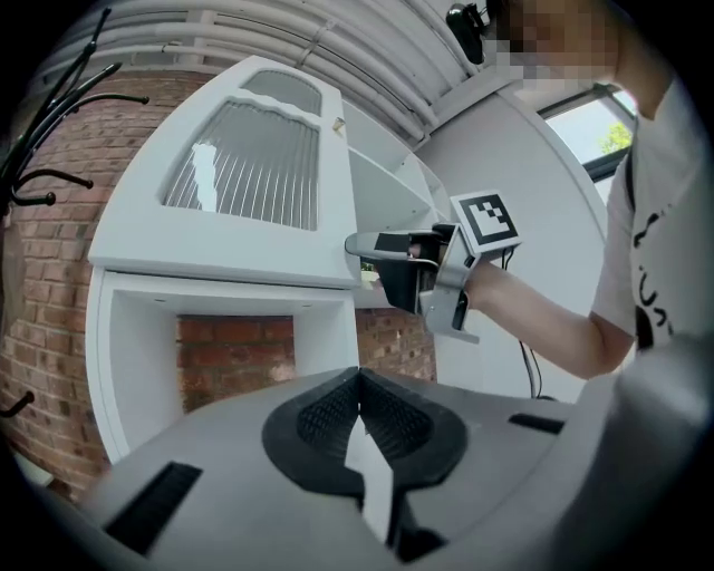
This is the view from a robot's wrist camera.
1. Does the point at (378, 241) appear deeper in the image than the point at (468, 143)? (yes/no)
No
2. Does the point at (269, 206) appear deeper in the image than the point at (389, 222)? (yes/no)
No
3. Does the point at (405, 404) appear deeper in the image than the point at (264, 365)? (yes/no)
No
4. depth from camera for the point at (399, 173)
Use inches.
26.7 inches
